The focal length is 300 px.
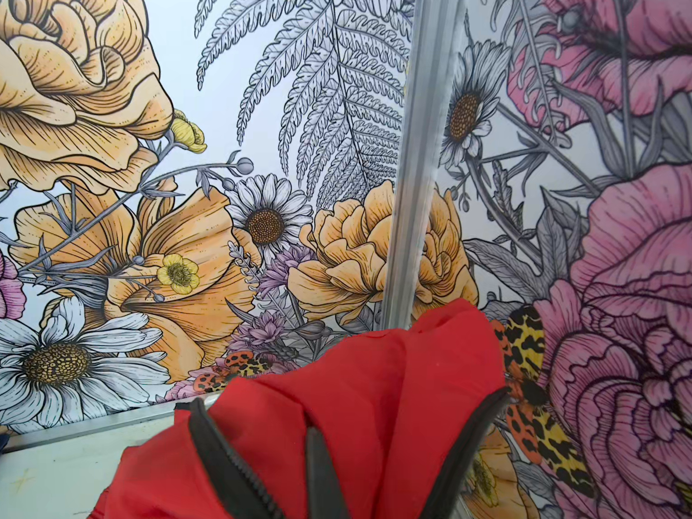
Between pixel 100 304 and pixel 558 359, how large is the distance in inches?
21.72

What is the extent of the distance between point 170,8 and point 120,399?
0.565 m

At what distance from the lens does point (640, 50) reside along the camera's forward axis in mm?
215

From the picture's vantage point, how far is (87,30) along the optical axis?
0.874 feet

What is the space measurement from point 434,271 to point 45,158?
49.8cm

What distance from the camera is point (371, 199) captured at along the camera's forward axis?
45.6 cm

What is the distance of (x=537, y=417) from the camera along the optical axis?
32.2cm

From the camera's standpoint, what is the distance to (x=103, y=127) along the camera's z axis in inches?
11.94

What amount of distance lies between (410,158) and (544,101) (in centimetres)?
16.0

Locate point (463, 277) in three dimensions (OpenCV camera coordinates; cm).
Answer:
(14.1, 2.3, 39.9)

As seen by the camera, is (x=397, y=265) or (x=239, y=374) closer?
(x=397, y=265)

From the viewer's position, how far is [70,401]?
0.457m

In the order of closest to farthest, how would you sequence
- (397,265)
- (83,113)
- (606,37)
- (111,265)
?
1. (606,37)
2. (83,113)
3. (111,265)
4. (397,265)

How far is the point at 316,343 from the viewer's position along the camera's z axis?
0.573 meters

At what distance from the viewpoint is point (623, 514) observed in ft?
0.850

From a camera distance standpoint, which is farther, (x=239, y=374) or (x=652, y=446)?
(x=239, y=374)

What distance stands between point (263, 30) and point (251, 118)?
80 millimetres

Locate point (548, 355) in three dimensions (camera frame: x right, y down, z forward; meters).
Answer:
(0.180, 0.082, 0.301)

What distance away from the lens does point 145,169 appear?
33.6 centimetres

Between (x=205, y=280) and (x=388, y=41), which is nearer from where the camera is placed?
(x=388, y=41)

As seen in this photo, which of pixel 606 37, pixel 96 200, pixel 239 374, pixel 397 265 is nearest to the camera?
pixel 606 37

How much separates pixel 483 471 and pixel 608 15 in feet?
1.458

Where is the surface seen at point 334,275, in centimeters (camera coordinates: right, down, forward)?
(-2.3, 2.7, 50.4)
